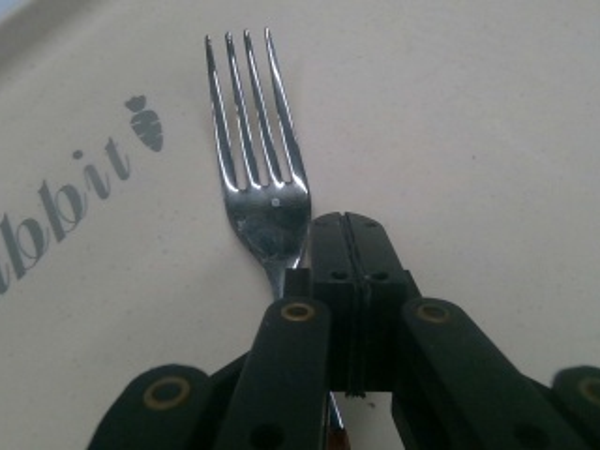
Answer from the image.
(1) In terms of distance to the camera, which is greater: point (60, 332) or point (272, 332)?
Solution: Point (60, 332) lies farther out.
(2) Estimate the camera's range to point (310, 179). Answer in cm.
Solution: Point (310, 179) sits about 12.1 cm away.
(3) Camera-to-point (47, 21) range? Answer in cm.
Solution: Point (47, 21) sits about 12.5 cm away.
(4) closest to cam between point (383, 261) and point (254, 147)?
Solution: That's point (383, 261).
